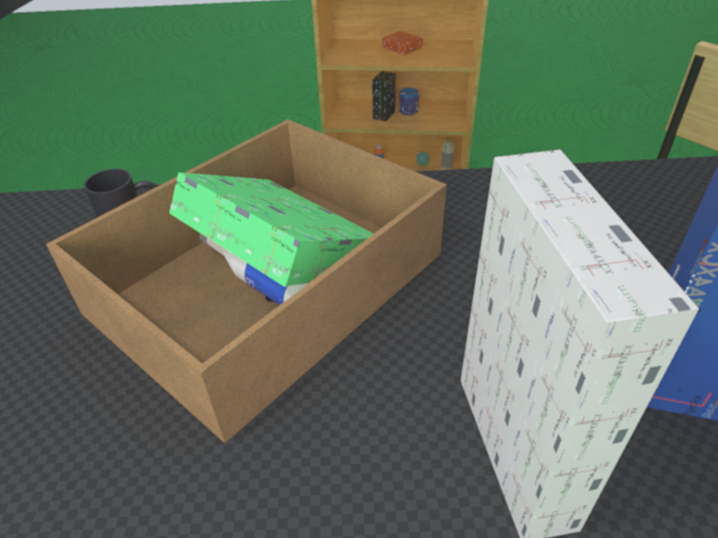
Input: Calculate the distance from the box @ 265,224 to the point at 185,221.
Output: Roughly 0.142 meters.
Input: In this picture, how far from the camera is the box @ 265,224?
Output: Roughly 0.643 meters.
Input: How far is the point at 185,221 from me, looking through this camera?
Output: Roughly 0.724 meters.
